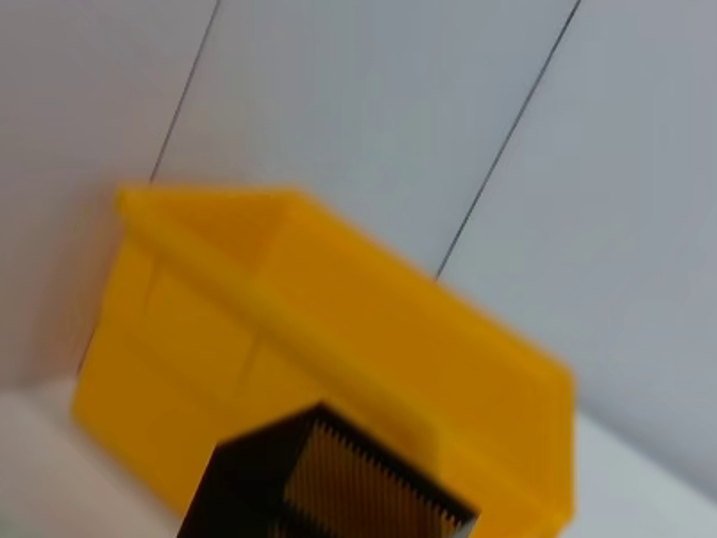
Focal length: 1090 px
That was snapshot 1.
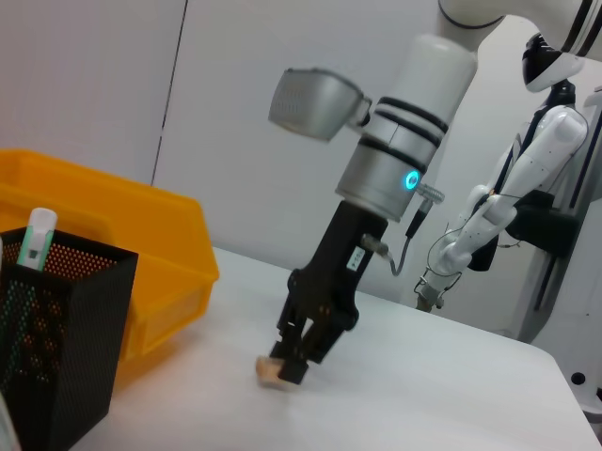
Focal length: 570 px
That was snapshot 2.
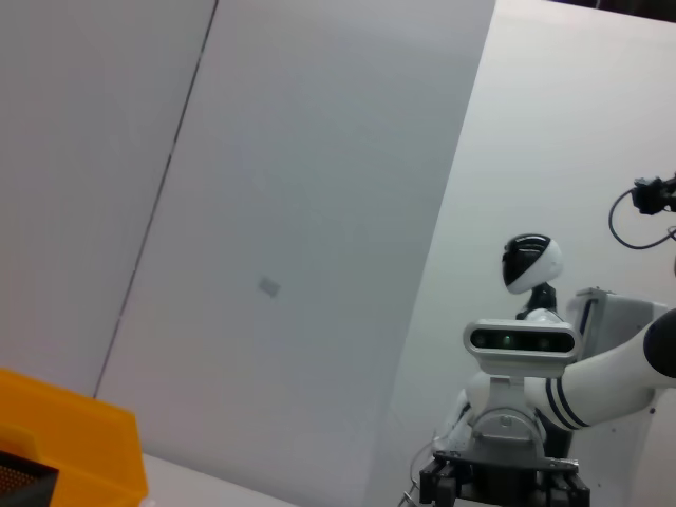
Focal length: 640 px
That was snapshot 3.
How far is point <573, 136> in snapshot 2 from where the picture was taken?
Depth: 168 centimeters.

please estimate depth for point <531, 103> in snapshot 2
Estimated at 232 centimeters.

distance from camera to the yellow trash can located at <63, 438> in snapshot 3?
Estimated at 57 centimeters.

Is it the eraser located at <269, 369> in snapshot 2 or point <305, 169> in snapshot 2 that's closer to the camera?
Pretty sure it's the eraser located at <269, 369> in snapshot 2.

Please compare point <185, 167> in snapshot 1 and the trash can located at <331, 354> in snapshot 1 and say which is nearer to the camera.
The trash can located at <331, 354> in snapshot 1 is nearer.

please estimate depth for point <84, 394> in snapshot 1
51 centimeters.

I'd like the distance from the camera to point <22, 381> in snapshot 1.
Its depth is about 52 centimeters.

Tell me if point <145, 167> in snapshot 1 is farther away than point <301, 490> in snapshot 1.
Yes

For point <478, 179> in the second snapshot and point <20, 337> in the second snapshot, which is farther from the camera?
The more distant is point <478, 179> in the second snapshot.

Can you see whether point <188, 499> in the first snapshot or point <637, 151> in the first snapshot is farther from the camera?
The more distant is point <637, 151> in the first snapshot.

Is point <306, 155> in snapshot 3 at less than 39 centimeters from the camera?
No

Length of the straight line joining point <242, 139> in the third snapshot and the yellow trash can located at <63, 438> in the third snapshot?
Around 49 centimeters.

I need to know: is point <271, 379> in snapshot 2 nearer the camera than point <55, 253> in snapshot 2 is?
No

